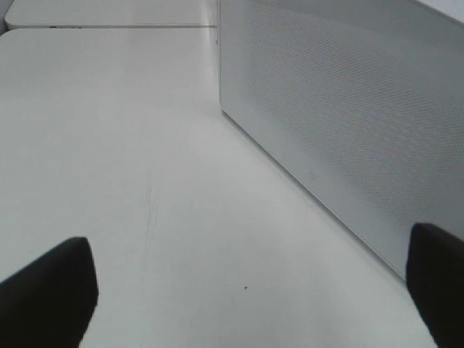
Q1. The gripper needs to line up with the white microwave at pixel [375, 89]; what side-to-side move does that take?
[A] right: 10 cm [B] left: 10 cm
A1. A

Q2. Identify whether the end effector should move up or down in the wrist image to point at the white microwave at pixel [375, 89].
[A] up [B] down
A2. A

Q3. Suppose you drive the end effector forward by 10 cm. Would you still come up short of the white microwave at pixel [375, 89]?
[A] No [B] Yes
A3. B

